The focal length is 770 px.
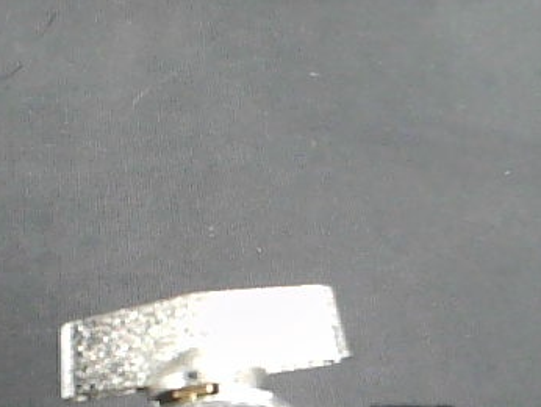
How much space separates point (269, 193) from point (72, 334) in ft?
1.46

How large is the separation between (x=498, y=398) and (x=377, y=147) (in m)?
0.21

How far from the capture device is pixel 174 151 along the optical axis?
598mm

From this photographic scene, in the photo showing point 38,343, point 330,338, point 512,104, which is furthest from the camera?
point 512,104

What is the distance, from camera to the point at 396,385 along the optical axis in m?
0.50

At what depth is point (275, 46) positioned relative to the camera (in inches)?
26.61

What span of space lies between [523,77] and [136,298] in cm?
38.2

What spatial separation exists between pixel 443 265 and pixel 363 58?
0.21 metres

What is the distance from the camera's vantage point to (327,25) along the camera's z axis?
2.284 feet

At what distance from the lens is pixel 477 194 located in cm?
59.8

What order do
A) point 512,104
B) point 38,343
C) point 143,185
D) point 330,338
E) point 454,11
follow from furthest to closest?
1. point 454,11
2. point 512,104
3. point 143,185
4. point 38,343
5. point 330,338

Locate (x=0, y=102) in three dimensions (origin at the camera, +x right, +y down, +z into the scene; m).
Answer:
(-0.217, -0.081, 0.611)

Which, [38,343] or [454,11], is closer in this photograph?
[38,343]

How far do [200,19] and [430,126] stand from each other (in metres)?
0.22

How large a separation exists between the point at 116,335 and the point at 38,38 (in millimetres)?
575

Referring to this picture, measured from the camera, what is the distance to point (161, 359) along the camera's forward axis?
129mm

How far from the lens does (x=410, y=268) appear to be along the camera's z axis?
55.3cm

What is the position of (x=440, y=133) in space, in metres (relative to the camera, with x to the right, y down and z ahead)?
(0.134, -0.055, 0.632)

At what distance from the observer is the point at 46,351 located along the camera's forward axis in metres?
0.49

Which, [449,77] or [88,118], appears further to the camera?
[449,77]

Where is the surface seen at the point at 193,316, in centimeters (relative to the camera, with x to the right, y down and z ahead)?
(-1.4, 2.0, 13.4)

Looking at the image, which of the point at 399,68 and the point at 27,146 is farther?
the point at 399,68

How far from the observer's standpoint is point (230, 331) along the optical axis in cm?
13.4
